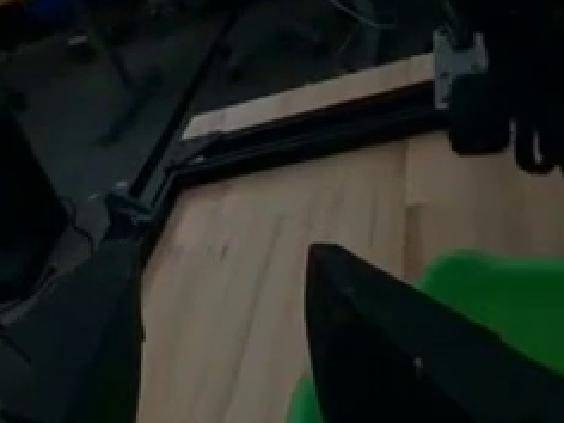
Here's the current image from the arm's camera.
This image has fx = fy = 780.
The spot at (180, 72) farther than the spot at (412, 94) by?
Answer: 10.0 feet
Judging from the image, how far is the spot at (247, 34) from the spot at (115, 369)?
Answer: 13.2 feet
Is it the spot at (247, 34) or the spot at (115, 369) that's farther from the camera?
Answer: The spot at (247, 34)
